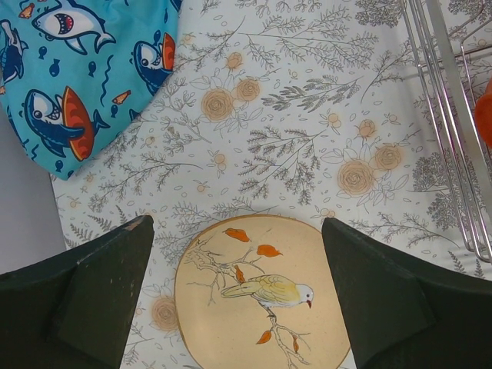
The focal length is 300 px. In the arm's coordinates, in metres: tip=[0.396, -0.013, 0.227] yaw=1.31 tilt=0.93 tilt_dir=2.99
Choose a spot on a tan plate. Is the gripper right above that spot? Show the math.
Tan plate: at (261, 307)
Spot straight below the gripper: (265, 210)
Error right in the picture ≈ -0.002 m
Error up in the picture ≈ -0.111 m
Picture right, in the arm's axes = (cos(yaw), sin(yaw)) = (cos(1.31), sin(1.31)) = (0.258, 0.966)
Picture up, in the arm's axes = (-sin(yaw), cos(yaw)) = (-0.966, 0.258)
Move = error right × picture right + error up × picture up = -0.002 × (0.258, 0.966) + (-0.111) × (-0.966, 0.258) = (0.107, -0.031) m
Goal = tip + move = (0.396, -0.013) + (0.107, -0.031) = (0.503, -0.044) m
Length of the move = √(0.107² + (-0.031)²) = 0.111 m
Lined up (within 0.02 m)? 0.111 ≥ 0.02, so no
